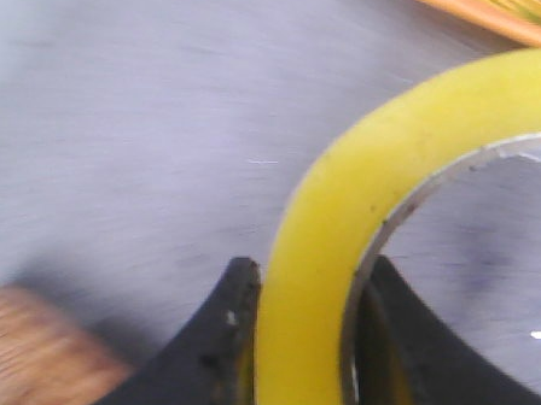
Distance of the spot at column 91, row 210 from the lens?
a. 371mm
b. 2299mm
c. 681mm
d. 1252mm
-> a. 371mm
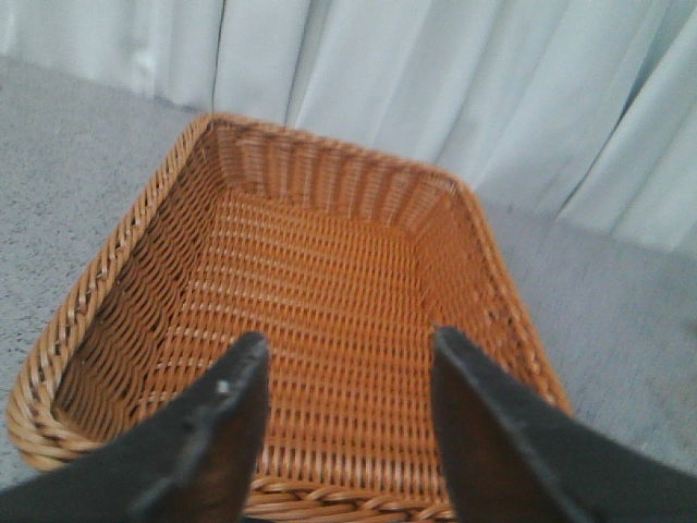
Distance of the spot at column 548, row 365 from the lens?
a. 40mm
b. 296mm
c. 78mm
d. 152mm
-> b. 296mm
